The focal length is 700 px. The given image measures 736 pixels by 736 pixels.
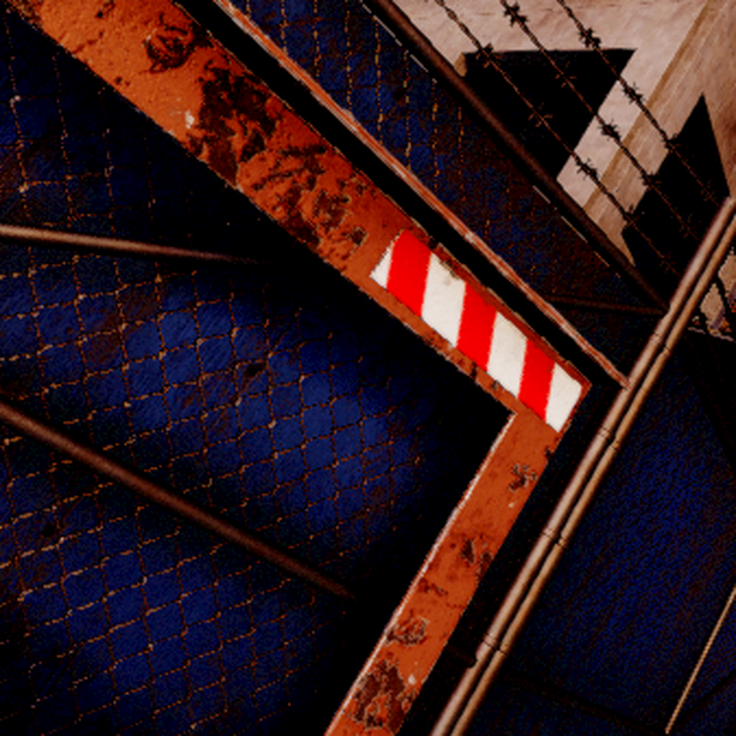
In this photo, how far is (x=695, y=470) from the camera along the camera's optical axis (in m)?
2.68

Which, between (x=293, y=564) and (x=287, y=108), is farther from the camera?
(x=293, y=564)

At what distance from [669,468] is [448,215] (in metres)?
1.72

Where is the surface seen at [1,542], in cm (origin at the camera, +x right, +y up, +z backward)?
(-71, -34, -139)

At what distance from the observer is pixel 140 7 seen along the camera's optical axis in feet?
3.42

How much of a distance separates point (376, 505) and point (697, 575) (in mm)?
2076

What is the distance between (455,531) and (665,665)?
7.56 feet

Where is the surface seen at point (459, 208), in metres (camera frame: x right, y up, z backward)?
(0.23, 0.41, -1.75)

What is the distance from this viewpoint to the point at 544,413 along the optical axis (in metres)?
1.48

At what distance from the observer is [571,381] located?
1.50 meters

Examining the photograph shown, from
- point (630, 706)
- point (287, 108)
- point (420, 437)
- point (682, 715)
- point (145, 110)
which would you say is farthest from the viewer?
point (682, 715)

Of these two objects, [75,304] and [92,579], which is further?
[92,579]

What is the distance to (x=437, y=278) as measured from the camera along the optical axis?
132 cm

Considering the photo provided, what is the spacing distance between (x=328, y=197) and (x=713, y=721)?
430 centimetres

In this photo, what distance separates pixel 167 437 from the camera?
147 centimetres

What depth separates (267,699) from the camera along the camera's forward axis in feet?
5.53

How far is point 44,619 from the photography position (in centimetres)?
144

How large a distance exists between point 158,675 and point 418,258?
1067mm

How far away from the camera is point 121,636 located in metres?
1.51

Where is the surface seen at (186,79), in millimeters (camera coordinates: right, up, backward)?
(-279, 447, -1085)

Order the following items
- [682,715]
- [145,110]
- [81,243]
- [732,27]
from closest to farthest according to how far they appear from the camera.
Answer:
[145,110] → [81,243] → [682,715] → [732,27]

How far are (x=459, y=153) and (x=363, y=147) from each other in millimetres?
661

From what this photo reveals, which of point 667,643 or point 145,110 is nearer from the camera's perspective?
point 145,110
